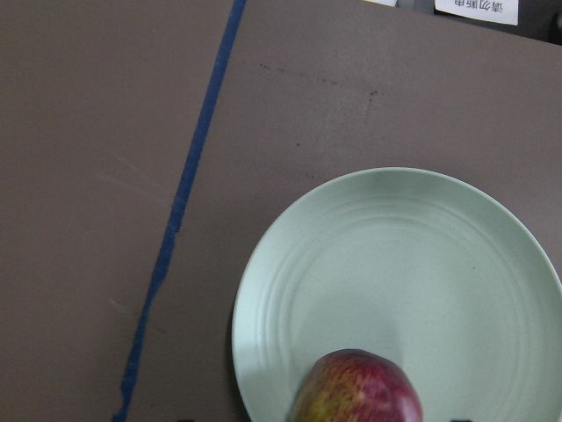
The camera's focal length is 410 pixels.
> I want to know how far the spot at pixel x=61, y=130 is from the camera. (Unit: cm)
32.2 centimeters
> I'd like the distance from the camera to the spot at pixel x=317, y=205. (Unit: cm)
29.2 centimeters
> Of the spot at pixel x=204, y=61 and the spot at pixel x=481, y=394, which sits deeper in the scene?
the spot at pixel x=204, y=61
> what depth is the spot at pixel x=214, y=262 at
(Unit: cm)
30.7 centimeters
